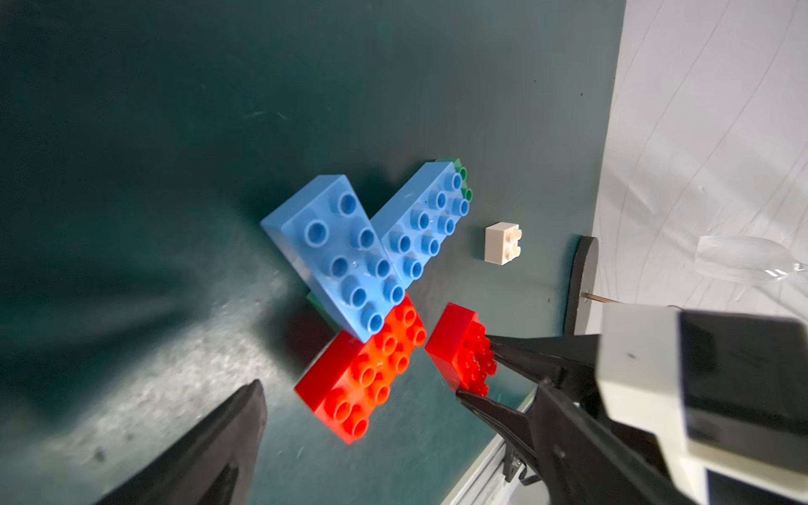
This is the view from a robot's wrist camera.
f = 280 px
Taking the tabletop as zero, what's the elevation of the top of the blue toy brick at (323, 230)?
approximately 42 mm
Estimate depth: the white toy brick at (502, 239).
approximately 258 mm
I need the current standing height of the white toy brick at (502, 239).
approximately 23 mm
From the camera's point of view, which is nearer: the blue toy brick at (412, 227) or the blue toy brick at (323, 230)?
the blue toy brick at (323, 230)
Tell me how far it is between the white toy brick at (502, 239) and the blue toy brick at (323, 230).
approximately 196 mm
